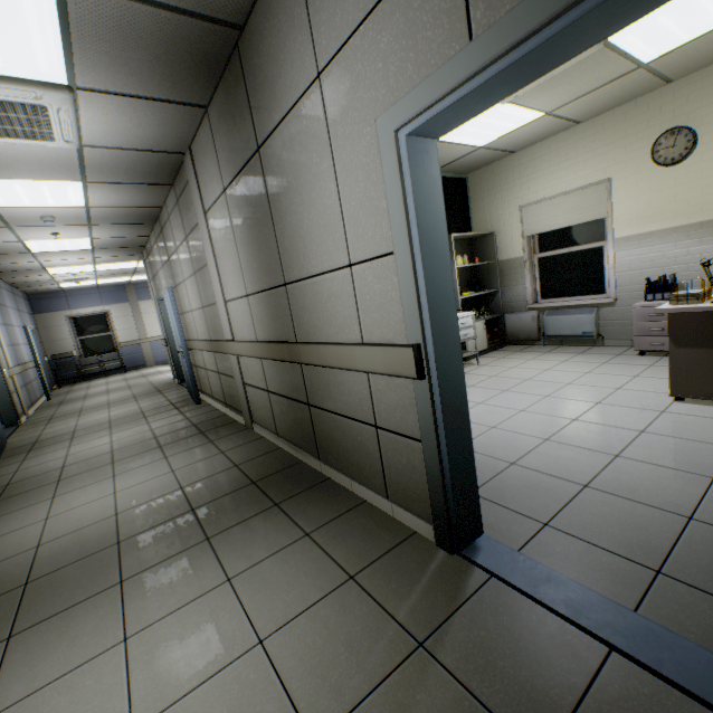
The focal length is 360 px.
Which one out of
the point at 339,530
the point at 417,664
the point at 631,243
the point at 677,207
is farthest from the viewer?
the point at 631,243

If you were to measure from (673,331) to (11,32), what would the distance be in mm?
5235

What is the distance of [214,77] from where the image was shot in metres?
2.83

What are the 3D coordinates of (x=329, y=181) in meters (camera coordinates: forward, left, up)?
(2.06, 0.16, 1.01)

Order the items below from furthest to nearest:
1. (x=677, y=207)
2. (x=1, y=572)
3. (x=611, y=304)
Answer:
(x=611, y=304), (x=677, y=207), (x=1, y=572)

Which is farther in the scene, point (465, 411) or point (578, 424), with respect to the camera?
point (578, 424)

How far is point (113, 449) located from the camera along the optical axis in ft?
15.2

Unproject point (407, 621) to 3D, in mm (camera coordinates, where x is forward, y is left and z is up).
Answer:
(1571, -224, -1165)

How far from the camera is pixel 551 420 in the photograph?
10.9ft

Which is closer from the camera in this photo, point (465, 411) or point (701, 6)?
point (465, 411)

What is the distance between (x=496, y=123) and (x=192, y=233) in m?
4.20

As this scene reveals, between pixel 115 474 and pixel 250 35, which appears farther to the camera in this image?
pixel 115 474

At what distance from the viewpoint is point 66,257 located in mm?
7907

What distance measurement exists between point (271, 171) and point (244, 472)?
101 inches

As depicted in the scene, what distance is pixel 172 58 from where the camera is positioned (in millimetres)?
2557

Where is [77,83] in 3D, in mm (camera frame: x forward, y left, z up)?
(2641, 2058, 2018)

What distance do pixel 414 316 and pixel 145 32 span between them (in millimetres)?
2560

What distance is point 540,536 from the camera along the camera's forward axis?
1.93 m

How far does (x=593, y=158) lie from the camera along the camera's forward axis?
5151mm

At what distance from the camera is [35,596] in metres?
2.14

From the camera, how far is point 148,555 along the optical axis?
2337mm

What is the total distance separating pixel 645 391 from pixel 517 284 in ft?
11.0

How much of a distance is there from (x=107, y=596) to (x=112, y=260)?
932 cm
